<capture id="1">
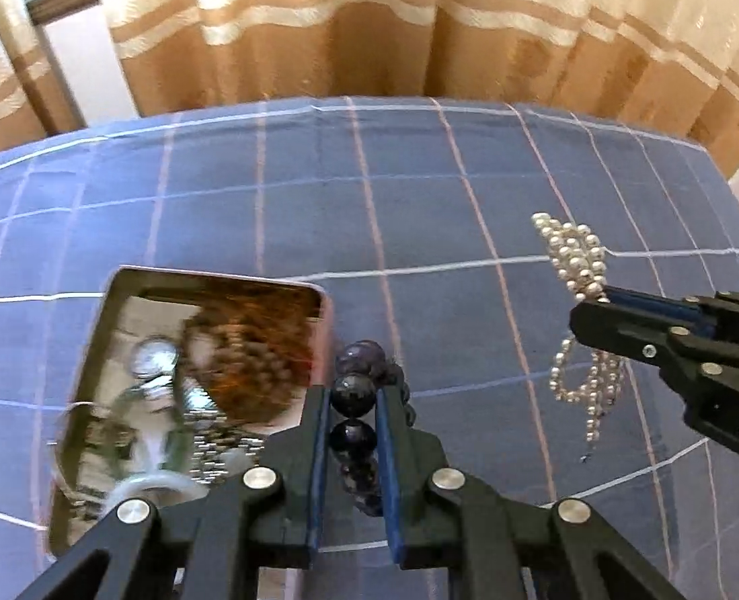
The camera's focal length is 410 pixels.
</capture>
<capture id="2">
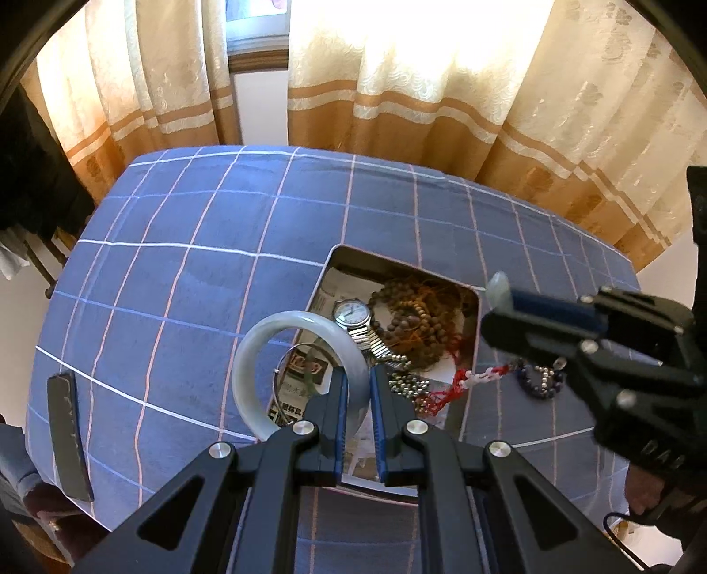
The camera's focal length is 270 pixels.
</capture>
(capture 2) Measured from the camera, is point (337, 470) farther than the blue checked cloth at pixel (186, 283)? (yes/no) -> No.
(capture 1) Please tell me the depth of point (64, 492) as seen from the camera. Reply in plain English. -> The z-distance from the camera to point (64, 492) is 179 millimetres.
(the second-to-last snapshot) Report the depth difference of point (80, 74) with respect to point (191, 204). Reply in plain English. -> The additional distance from the camera to point (80, 74), beyond point (191, 204), is 286 millimetres.
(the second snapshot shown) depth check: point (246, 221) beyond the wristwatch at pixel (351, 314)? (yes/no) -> Yes.
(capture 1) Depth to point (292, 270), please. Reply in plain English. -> The range from the camera to point (292, 270) is 294 millimetres.
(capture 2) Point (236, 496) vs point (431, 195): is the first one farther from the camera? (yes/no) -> No.
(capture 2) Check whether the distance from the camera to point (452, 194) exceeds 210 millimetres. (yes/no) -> Yes.
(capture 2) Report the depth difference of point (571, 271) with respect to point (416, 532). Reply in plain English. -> The difference in camera distance, point (571, 271) minus point (416, 532), is 162 millimetres.
